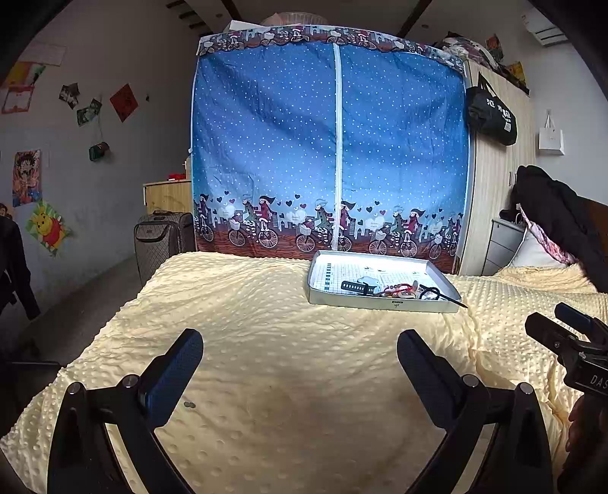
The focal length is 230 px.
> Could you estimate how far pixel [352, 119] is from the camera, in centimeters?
92.7
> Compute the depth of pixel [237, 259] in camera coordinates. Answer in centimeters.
64.6
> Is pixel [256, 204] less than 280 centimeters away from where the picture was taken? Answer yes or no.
yes
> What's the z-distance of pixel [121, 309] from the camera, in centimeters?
38.9
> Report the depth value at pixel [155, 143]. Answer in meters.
2.011
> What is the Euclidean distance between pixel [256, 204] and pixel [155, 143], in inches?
78.8
